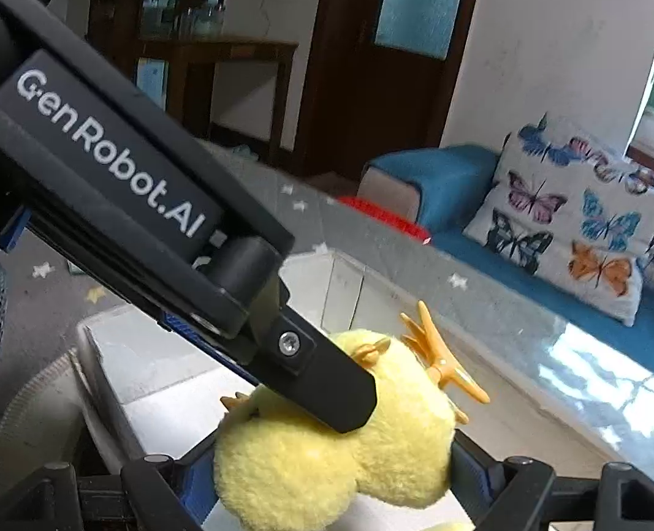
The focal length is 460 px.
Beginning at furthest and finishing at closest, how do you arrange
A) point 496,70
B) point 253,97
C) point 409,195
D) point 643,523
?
point 253,97, point 496,70, point 409,195, point 643,523

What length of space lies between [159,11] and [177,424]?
168.19 inches

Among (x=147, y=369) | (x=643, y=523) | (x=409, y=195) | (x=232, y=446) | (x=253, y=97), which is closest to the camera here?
(x=643, y=523)

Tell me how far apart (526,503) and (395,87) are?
230.5 cm

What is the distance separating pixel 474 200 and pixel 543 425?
4.339ft

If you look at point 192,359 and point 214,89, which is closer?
point 192,359

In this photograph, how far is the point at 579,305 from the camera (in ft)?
3.84

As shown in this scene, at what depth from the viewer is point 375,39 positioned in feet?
7.34

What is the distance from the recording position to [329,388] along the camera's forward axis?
0.363ft

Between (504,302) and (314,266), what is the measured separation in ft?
0.93

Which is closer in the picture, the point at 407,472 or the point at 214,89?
the point at 407,472

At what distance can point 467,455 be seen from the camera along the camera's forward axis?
107mm

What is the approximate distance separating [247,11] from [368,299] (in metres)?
2.60

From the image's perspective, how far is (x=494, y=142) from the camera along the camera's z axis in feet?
5.77

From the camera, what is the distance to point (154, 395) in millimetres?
269

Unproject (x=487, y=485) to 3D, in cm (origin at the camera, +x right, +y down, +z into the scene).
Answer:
(3.8, 5.1, 9.4)

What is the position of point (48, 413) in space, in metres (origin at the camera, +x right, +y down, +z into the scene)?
(-0.174, 0.085, 0.232)

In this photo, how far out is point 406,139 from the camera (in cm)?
218.5

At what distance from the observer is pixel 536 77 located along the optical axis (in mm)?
1576

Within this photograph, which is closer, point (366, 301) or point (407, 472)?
point (407, 472)

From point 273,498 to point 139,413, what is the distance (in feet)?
0.59

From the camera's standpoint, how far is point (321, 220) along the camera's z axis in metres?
0.58

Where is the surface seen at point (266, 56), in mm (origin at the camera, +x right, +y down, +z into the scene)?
(-309, -1075, 2136)
